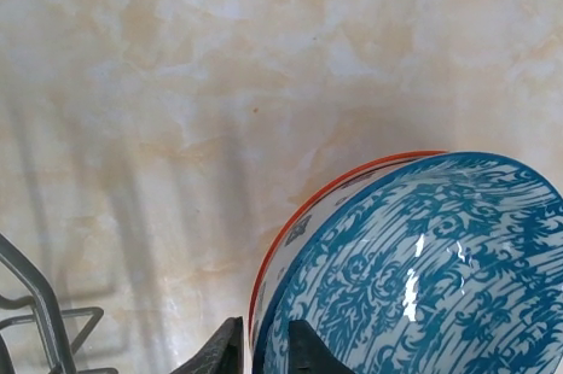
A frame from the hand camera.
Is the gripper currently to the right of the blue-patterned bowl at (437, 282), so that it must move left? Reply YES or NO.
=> NO
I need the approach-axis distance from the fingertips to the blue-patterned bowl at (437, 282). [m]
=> It's 0.031 metres.
